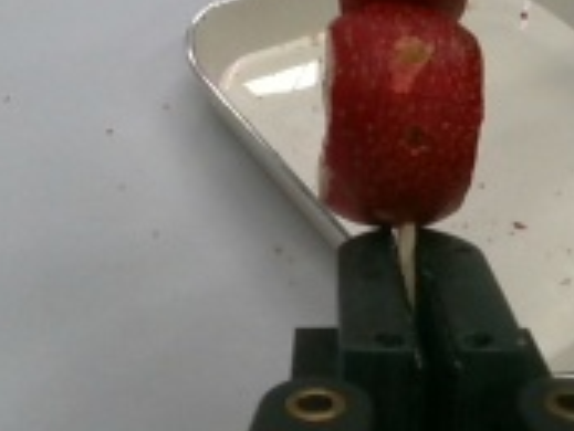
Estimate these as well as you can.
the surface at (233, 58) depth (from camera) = 0.22 m
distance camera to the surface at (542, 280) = 0.18 m
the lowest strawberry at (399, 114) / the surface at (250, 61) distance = 0.15 m
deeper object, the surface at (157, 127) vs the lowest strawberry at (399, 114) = the surface at (157, 127)
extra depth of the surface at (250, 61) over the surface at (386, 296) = 0.14 m
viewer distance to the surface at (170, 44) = 0.23 m
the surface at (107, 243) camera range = 0.18 m
